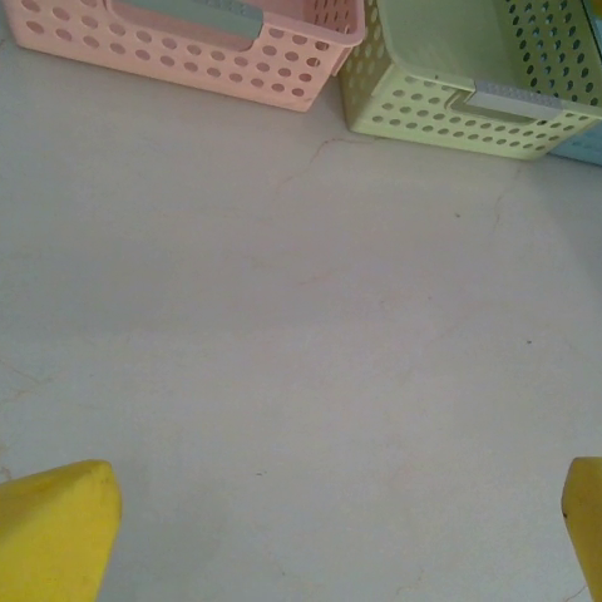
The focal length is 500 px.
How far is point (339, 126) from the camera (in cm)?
37.9
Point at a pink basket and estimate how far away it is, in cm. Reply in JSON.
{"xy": [305, 40], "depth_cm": 29.5}
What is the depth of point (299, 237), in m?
0.334
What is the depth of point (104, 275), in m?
0.279
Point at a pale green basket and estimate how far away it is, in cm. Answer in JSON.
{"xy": [434, 87], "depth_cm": 32.1}
